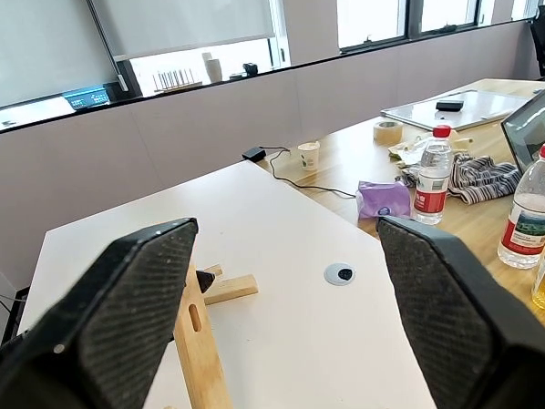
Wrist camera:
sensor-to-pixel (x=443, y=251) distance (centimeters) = 6.6
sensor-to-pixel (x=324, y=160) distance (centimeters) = 105.2
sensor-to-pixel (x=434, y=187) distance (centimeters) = 57.2
